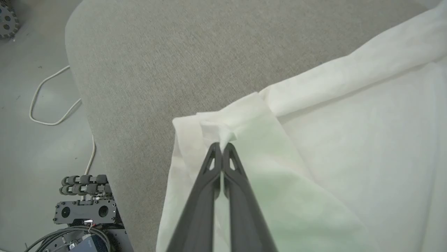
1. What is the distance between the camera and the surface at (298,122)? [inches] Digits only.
6.3
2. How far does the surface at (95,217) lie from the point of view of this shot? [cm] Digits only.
40.7
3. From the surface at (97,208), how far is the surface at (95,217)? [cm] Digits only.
2.0
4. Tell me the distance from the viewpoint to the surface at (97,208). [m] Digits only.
0.411
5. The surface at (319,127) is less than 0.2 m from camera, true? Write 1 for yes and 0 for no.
1
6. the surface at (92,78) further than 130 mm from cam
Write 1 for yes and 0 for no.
1
